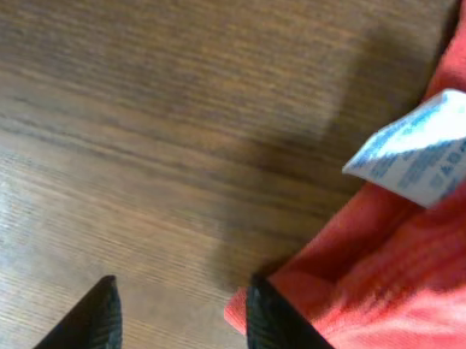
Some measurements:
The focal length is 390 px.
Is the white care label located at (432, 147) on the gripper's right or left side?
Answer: right
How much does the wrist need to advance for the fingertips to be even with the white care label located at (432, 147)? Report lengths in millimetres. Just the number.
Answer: 31
